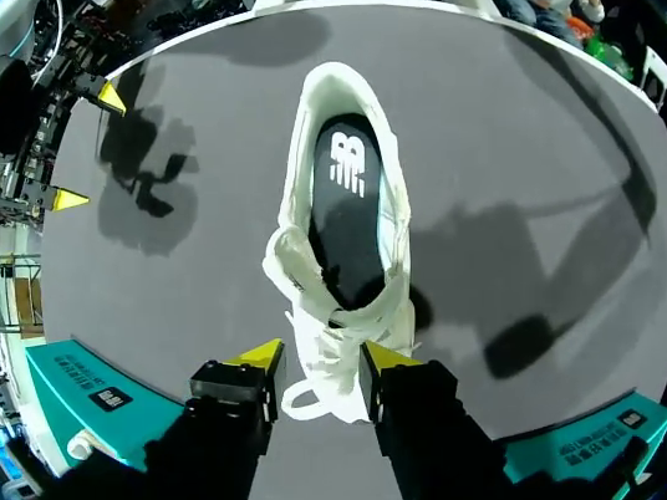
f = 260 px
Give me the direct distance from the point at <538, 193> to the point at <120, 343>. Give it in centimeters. Around 62.0 centimeters.
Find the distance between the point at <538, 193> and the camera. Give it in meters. Around 0.229 meters.
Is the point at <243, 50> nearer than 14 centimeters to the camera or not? No.
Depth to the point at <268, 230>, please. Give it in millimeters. Around 271 millimeters.
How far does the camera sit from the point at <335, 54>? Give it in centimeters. Around 27.4 centimeters.
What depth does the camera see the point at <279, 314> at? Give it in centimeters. Around 26.4 centimeters.
